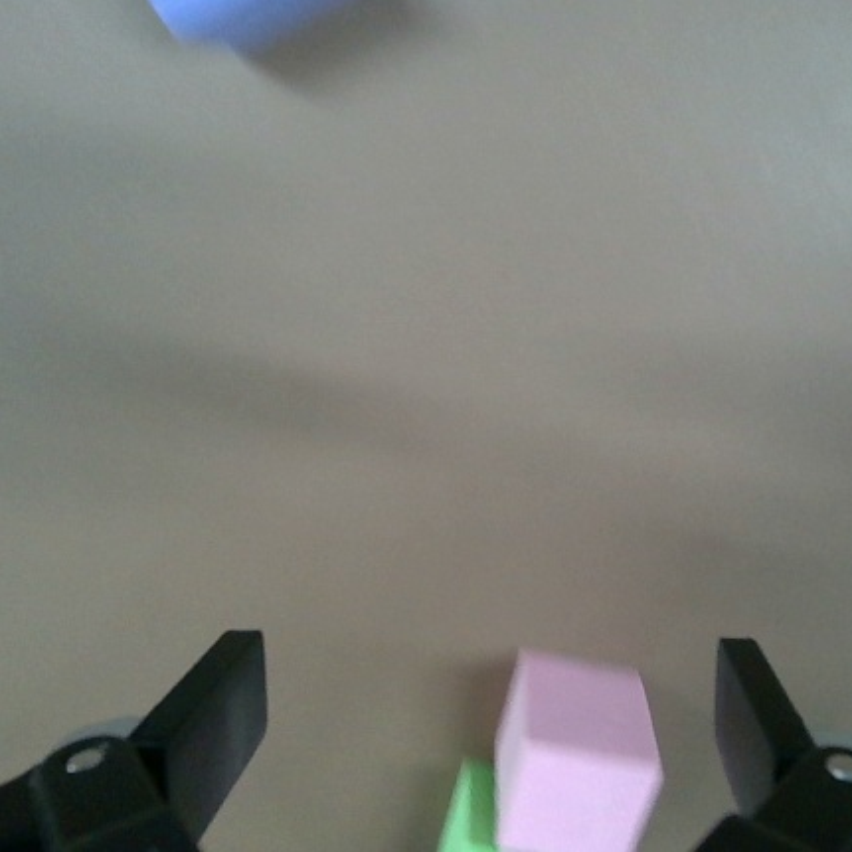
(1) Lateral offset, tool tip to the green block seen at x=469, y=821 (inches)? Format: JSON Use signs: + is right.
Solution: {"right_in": -0.9}
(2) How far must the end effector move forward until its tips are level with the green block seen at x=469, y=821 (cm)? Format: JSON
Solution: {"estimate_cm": 18.7}
